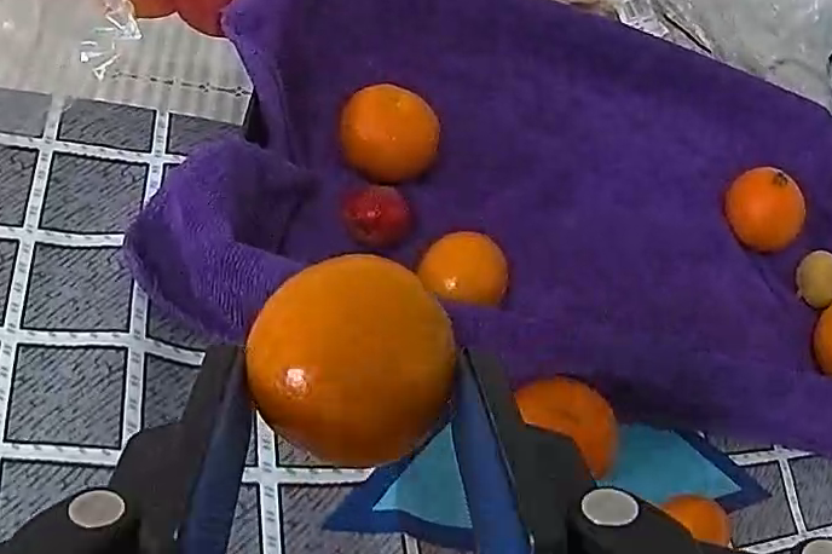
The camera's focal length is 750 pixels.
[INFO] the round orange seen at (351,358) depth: 11 centimeters
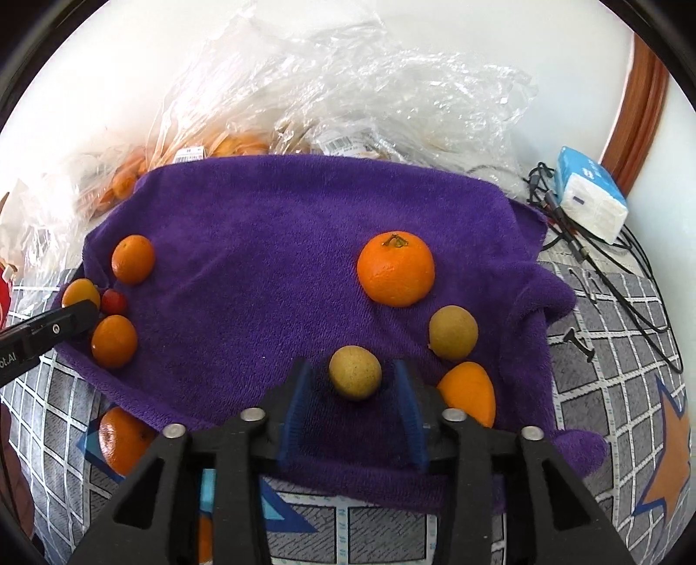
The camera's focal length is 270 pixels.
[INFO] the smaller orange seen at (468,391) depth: 10 centimeters
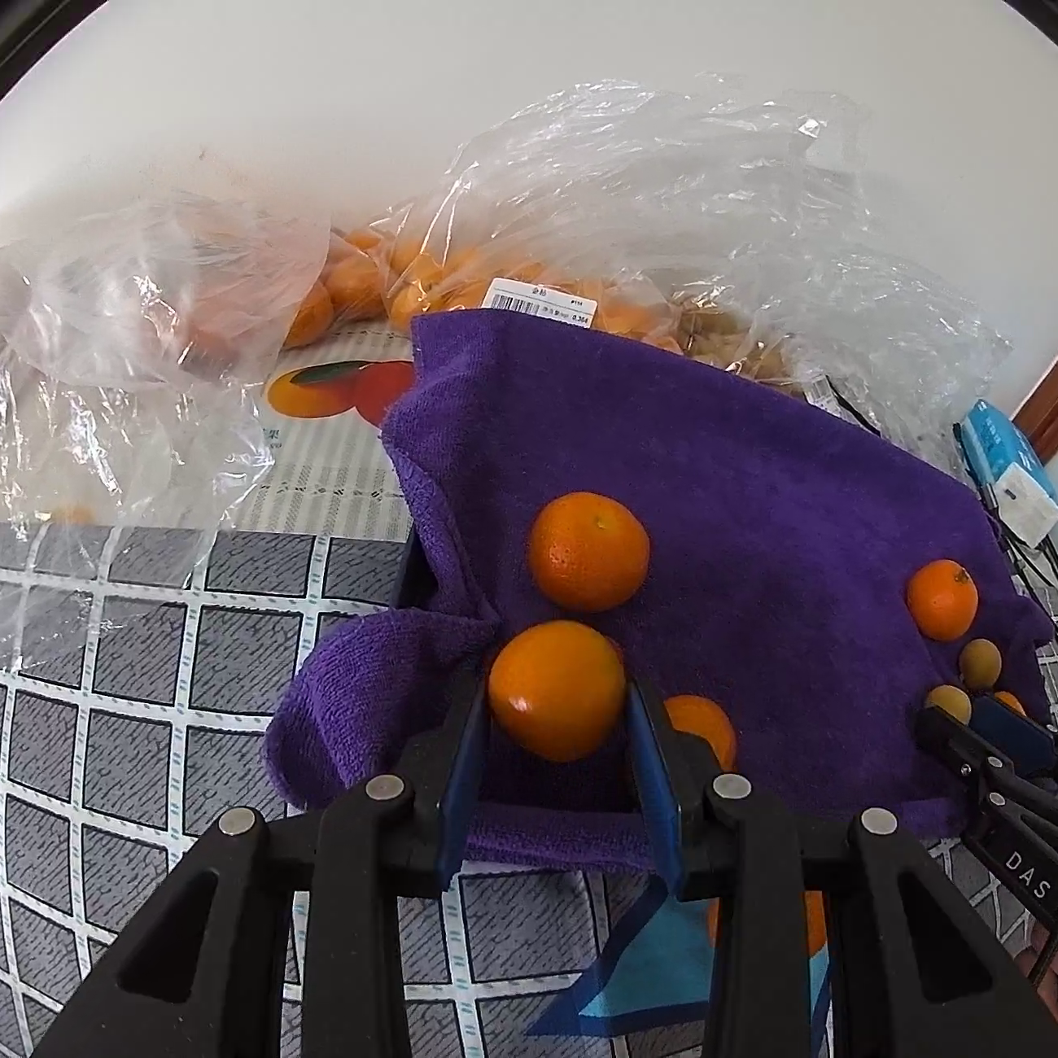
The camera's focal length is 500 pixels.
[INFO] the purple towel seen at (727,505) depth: 22 centimeters
